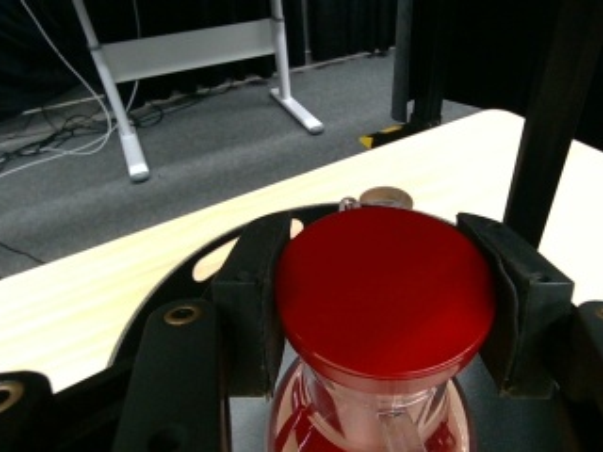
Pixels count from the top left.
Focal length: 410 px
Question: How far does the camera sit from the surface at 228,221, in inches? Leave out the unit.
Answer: 14.5

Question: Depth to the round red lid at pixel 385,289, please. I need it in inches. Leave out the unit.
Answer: 3.1

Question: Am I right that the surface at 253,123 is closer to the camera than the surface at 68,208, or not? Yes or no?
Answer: no

